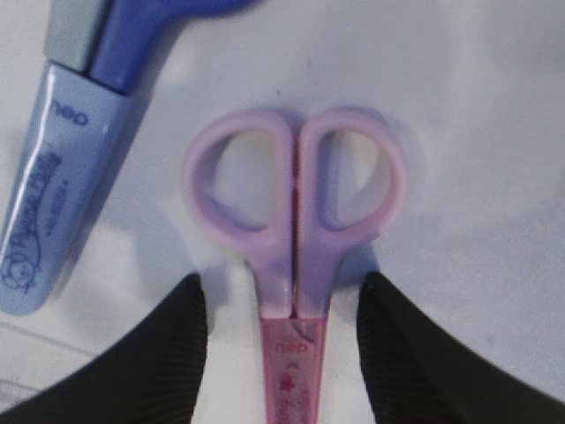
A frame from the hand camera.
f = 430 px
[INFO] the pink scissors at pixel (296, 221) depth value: 11.0 cm
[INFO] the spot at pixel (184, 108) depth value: 10.0 cm
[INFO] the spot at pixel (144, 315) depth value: 12.2 cm
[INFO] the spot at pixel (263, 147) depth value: 10.3 cm
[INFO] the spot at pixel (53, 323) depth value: 12.3 cm
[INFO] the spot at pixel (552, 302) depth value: 12.0 cm
